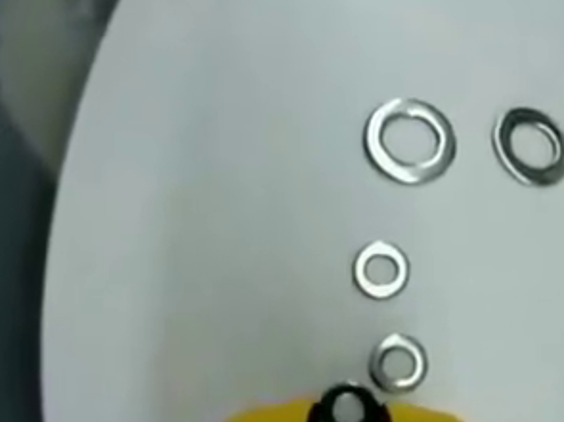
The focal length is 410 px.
### How far into the scene is point (58, 48), counting from the camera?
A: 192 millimeters B: 111 millimeters
A

### Along the viewing direction, how far away is point (517, 222)?
A: 73 millimeters B: 130 millimeters
B

### Compute the depth of point (471, 289) in camera coordinates.
A: 79 millimeters B: 32 millimeters C: 50 millimeters D: 125 millimeters
D

### how far away is point (58, 48) from point (478, 272)
A: 236 millimeters B: 113 millimeters
A

### How far is point (308, 121) from me, looking through this camera?
A: 153 millimeters B: 39 millimeters C: 77 millimeters
A

### Between point (478, 272) and point (324, 90), which is further from where the shot was taken?
A: point (324, 90) B: point (478, 272)
A

### how far point (471, 289) from point (517, 222)
A: 32 millimeters B: 19 millimeters C: 11 millimeters D: 7 millimeters
A

